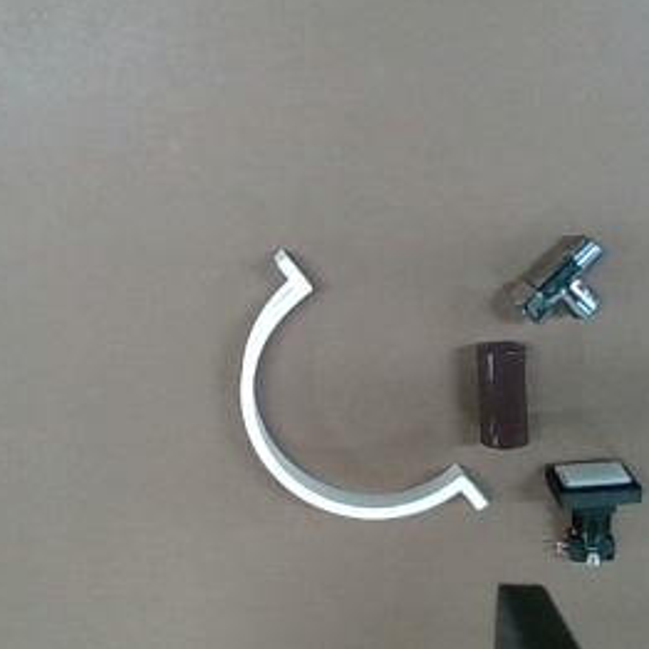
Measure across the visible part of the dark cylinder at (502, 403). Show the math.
Real size ≈ 6.4 cm
Opposite edges: (501, 342), (504, 448)
Size in the image = sqrt((504 - 501)^2 + (448 - 342)^2) = 106 px
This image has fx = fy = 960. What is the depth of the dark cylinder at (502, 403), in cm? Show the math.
Depth = focal length * real size / size in the image = 960 * 6.4 / 106 = 58.0 cm
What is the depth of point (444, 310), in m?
0.592
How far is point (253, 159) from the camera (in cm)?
57.8
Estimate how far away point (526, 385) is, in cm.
59.9
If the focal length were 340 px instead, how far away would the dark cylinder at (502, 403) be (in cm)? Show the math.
Depth = focal length * real size / size in the image = 340 * 6.4 / 106 = 20.5 cm
